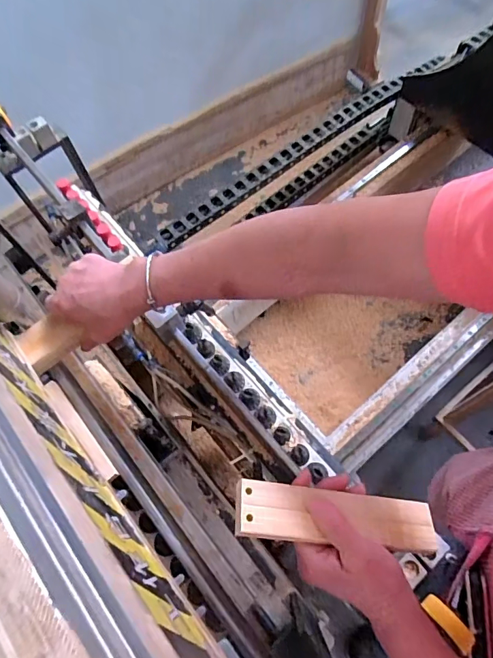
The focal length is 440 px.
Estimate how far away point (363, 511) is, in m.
0.365
